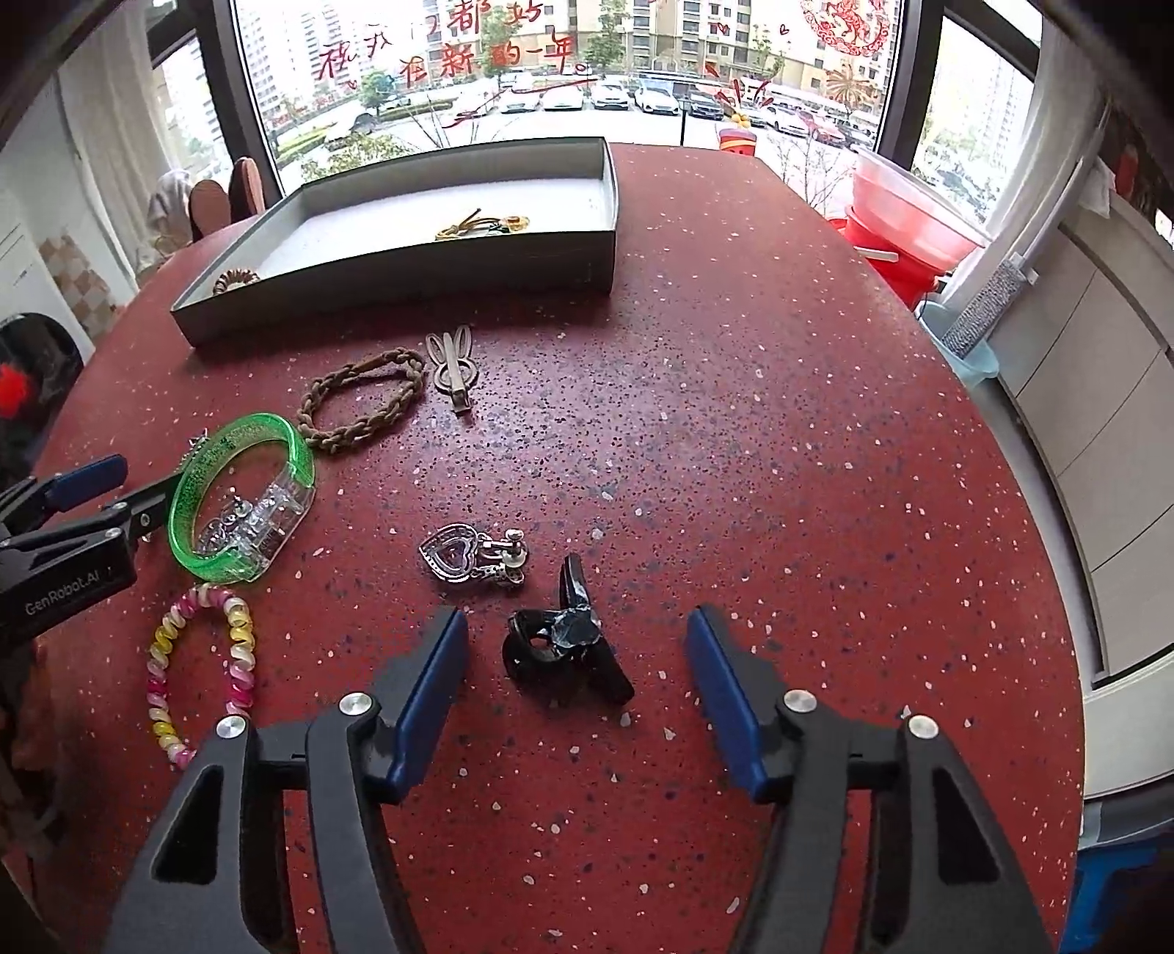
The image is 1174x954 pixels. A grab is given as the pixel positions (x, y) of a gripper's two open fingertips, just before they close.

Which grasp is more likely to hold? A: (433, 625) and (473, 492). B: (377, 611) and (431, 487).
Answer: A

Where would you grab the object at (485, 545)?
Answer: [[373, 602], [580, 506]]

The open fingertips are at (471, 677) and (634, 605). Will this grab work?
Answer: Yes

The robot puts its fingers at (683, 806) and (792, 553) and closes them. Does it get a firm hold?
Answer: No

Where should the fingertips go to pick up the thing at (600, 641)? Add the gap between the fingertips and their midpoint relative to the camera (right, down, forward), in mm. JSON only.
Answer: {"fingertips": [[468, 673], [637, 616]], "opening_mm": 50, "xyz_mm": [-6, 40, 120]}

